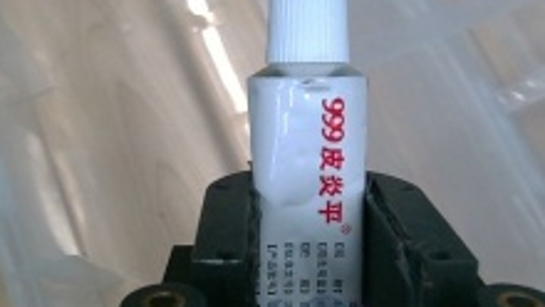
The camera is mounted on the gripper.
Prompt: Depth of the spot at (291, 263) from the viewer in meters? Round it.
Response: 0.09 meters.

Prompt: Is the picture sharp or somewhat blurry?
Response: It is somewhat blurry, especially in the small details.

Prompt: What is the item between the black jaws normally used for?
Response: Treating skin irritation

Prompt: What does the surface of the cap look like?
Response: It has fine ridges running along its length.

